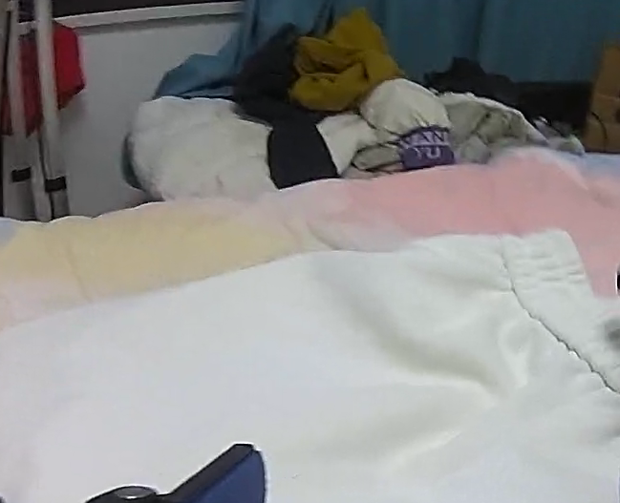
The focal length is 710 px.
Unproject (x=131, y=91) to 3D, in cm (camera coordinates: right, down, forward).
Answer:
(-48.6, -42.4, 183.0)

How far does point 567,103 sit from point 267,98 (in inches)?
35.89

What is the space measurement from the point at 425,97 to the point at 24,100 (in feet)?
3.02

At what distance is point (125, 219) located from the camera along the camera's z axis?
786mm

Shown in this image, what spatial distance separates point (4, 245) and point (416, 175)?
0.48 m

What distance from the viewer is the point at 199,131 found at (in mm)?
1484

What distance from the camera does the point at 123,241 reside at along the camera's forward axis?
745 millimetres

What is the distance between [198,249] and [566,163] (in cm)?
45.4

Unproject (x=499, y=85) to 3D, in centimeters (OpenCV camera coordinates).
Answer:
(50.9, -46.4, 187.8)

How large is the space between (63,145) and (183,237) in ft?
4.02

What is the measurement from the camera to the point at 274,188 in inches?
53.68

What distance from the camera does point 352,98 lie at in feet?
4.83

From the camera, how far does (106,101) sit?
5.975ft

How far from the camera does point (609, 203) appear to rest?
76.9cm

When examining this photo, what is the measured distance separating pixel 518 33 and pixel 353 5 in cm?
49.2

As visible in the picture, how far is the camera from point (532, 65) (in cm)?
198.2

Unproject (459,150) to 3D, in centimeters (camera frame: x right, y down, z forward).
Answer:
(30.5, -21.1, 143.6)

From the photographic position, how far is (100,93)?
1.82m
